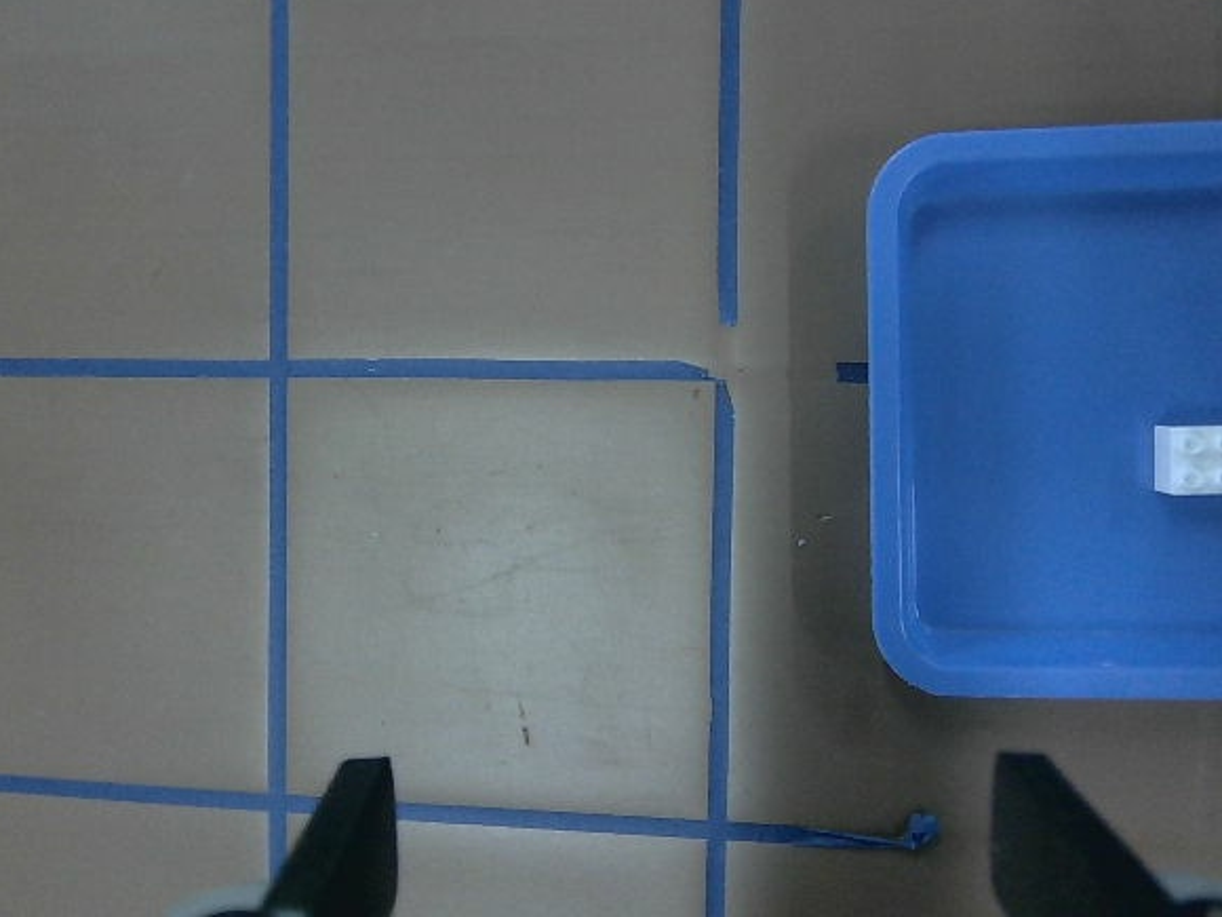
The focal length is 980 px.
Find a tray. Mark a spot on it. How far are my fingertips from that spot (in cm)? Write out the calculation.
Where the fingertips would meet: pixel (698, 765), depth ≈ 16.0 cm
Tray: pixel (957, 325), depth ≈ 48.7 cm
Forward = object depth - fingertip depth = 48.7 - 16.0 = 32.7 cm
Right of the fingertips ≈ 15.4 cm
Down from the fingertips ≈ -10.2 cm
Distance = √(forward² + right² + down²) = √(32.7² + 15.4² + (-10.2)²) = 37.6 cm
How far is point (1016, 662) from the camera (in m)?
0.467
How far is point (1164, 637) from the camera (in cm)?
47.9
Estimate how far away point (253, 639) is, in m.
0.536
